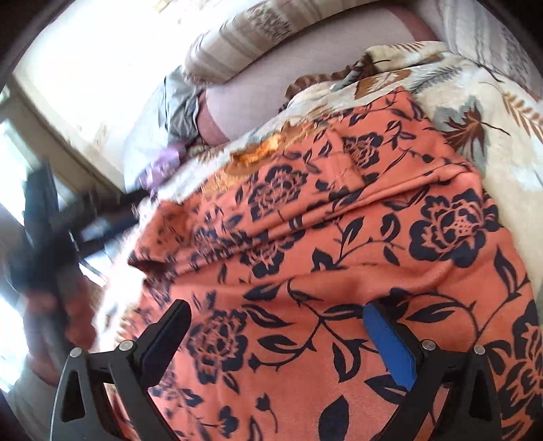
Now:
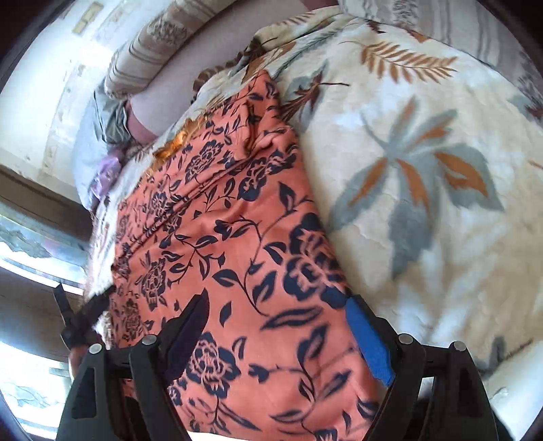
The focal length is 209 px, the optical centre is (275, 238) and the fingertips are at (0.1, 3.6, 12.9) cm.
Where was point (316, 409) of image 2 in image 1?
out of view
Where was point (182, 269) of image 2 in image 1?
[290, 349]
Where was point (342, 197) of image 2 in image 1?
out of view
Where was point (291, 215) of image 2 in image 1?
[514, 300]
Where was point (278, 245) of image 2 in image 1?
[502, 346]
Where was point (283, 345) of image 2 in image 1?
out of view
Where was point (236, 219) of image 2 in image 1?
[424, 291]
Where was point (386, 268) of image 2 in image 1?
out of view
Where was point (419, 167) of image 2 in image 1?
out of view
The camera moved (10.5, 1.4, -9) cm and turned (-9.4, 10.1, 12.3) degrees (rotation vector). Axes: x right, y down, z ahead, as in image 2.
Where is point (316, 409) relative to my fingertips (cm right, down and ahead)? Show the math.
Same point in image 1: out of view, so can't triangulate
Depth by eye ~ 11.0 cm
Right of the camera ~ 2.9 cm
Down from the camera ~ 12.1 cm
Offset = (right, down, depth) - fingertips = (2.9, 12.1, 11.0) - (0.1, 3.6, 12.9) = (2.8, 8.5, -1.9) cm
Would closing now pinch that exact spot? no
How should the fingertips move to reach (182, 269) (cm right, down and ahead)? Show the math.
Same point in image 1: (290, 349)
Lens distortion: too large to triangulate
Depth by eye ~ 21.9 cm
Right of the camera ~ -10.5 cm
Down from the camera ~ 3.5 cm
Offset = (right, down, depth) - fingertips = (-10.5, 3.5, 21.9) - (0.1, 3.6, 12.9) = (-10.6, -0.1, 9.0) cm
Would closing now pinch that exact spot? no
